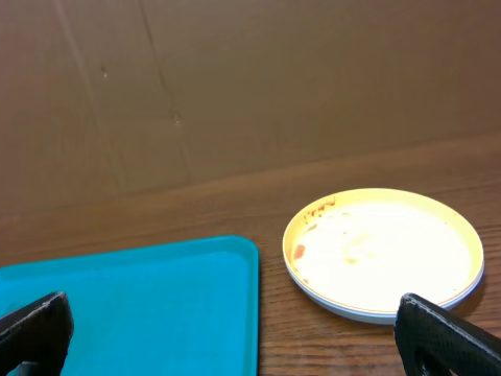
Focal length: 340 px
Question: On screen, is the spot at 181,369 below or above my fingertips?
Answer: below

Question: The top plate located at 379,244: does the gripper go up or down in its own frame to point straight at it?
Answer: down

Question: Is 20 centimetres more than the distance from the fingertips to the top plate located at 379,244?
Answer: no

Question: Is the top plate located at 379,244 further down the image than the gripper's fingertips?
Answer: no

